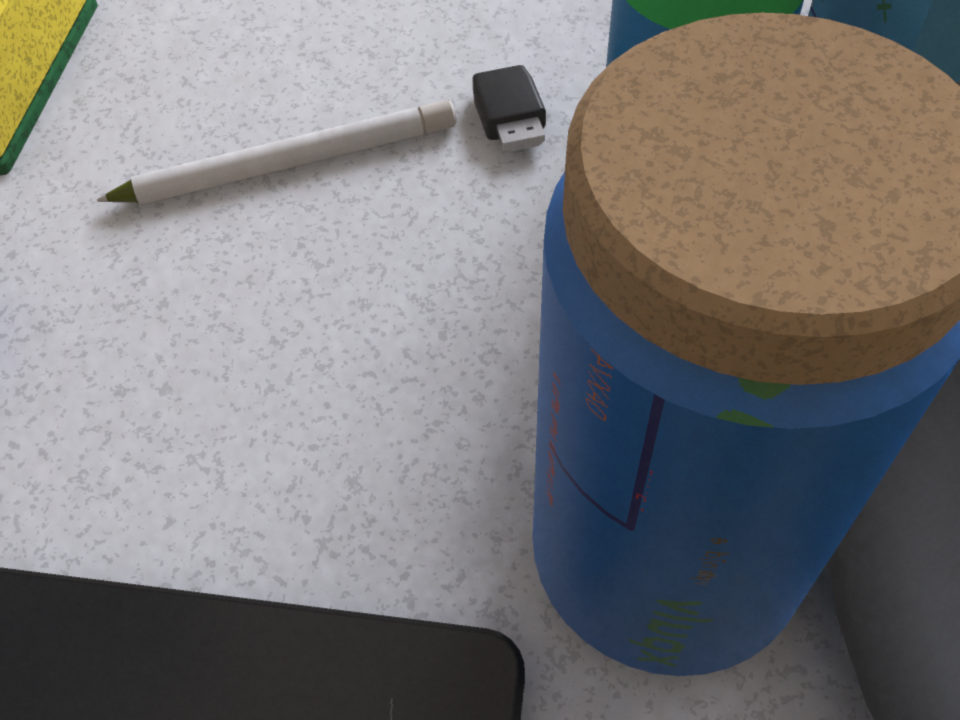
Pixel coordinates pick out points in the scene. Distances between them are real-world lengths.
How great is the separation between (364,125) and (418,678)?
0.179 metres

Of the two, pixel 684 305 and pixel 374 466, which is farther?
pixel 374 466

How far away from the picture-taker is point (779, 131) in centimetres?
14.4

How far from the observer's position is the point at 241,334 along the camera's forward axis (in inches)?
11.73

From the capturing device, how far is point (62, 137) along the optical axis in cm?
34.5

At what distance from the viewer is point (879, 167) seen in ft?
0.457

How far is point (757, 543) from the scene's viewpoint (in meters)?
0.173

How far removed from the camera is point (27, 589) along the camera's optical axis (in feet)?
0.812

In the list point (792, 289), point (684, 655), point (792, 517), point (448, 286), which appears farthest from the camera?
point (448, 286)

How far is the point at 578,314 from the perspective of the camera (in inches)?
5.92

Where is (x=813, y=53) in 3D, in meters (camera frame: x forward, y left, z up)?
(0.152, -0.049, 0.045)

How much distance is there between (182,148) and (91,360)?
85 millimetres

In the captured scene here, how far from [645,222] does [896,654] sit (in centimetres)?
14.2

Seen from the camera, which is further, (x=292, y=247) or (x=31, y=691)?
(x=292, y=247)

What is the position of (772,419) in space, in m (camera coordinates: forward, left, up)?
(0.140, -0.040, -0.008)

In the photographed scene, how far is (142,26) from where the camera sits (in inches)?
14.80

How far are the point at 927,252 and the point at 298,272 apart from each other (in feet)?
0.694

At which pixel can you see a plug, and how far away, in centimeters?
[510, 107], 33.3 centimeters
